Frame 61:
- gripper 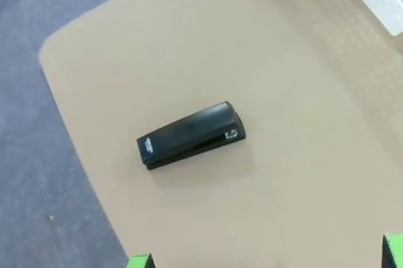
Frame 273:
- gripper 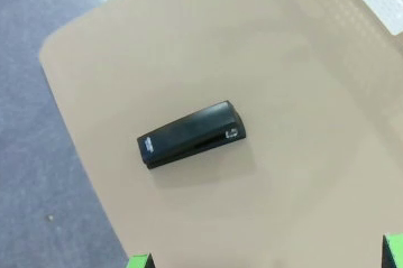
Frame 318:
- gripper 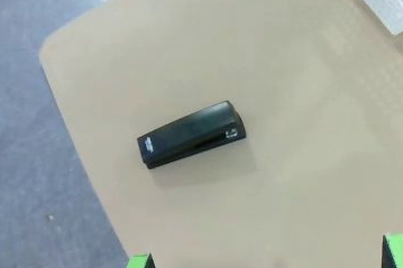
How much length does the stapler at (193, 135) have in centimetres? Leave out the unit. 11.5
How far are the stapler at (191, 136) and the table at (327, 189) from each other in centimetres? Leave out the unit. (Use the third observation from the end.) 16.3
